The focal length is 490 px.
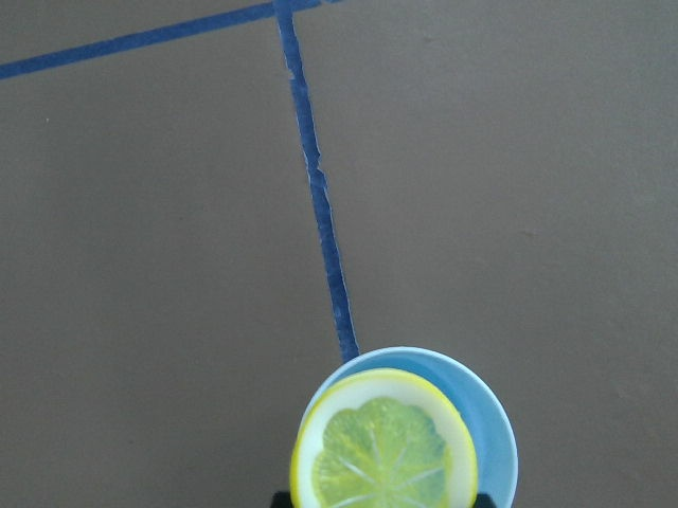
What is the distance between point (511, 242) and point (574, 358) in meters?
0.068

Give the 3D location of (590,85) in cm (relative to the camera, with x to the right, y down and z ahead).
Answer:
(14.0, -9.4, 27.3)

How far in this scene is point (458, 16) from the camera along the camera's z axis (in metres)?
0.284

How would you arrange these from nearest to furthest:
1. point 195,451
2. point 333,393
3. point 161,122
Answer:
point 333,393, point 195,451, point 161,122

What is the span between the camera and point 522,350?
10.06 inches

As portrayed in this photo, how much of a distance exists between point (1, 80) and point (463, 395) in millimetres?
320

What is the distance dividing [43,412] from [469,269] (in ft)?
0.802

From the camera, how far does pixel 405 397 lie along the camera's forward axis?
0.135 meters

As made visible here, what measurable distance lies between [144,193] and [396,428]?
0.695 feet

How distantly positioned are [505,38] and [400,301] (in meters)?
0.162

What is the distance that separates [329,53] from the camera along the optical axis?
11.26 inches

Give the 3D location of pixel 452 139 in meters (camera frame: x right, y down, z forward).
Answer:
(0.063, -0.063, 0.274)

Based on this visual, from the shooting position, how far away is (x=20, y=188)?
0.286m

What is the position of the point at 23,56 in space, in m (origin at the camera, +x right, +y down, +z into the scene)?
(-0.194, -0.121, 0.299)

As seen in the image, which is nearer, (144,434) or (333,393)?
(333,393)

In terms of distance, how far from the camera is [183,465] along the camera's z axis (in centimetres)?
25.8

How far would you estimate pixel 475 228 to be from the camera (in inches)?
10.48

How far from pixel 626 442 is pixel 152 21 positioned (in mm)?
354

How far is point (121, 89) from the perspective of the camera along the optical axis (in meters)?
0.291

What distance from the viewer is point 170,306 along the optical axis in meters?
0.271

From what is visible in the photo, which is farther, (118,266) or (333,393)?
(118,266)

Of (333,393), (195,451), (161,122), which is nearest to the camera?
(333,393)
